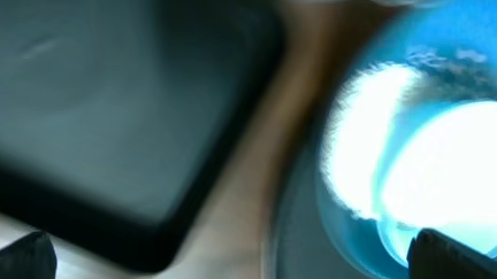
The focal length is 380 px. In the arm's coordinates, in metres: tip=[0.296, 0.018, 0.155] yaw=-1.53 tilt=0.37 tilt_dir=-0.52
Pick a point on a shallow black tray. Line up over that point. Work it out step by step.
Shallow black tray: at (73, 45)
Spot straight below the gripper: (182, 133)
Offset right in the image: about -0.069 m
Offset up in the image: about 0.059 m
Image right, in the arm's axes = (cos(yaw), sin(yaw)) = (cos(-1.53), sin(-1.53)) = (0.041, -0.999)
Image up, in the arm's axes = (-sin(yaw), cos(yaw)) = (0.999, 0.041)
Move = offset right * image right + offset up * image up = -0.069 * (0.041, -0.999) + 0.059 * (0.999, 0.041) = (0.056, 0.071) m
Goal = tip + move = (0.296, 0.018) + (0.056, 0.071) = (0.352, 0.089) m
Length of the move = sqrt(0.056^2 + 0.071^2) = 0.090 m
Lined up before the move (within 0.02 m)? 0.090 >= 0.02, so no
